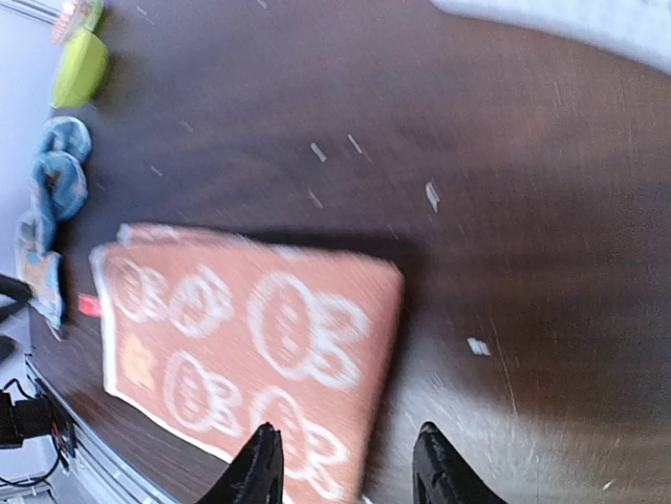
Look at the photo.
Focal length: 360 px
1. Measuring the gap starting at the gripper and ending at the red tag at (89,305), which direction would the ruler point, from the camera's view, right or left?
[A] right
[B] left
[B] left
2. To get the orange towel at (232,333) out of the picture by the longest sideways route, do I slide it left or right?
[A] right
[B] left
[A] right
